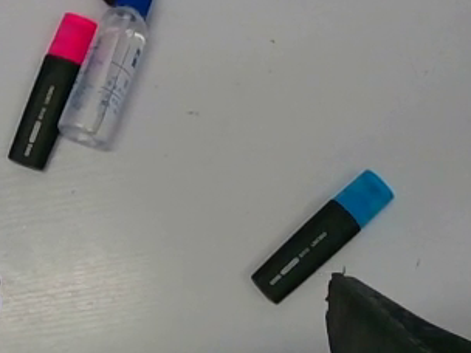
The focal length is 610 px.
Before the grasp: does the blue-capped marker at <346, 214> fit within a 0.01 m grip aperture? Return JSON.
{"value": false}
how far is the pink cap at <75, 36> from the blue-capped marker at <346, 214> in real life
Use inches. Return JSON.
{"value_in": 8.1}
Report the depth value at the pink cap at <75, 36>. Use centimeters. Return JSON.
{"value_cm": 38.8}
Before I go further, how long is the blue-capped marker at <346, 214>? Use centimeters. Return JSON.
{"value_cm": 10.7}
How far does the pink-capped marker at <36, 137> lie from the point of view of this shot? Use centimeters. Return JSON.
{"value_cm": 37.8}
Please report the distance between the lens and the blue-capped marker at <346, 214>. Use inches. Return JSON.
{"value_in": 15.0}
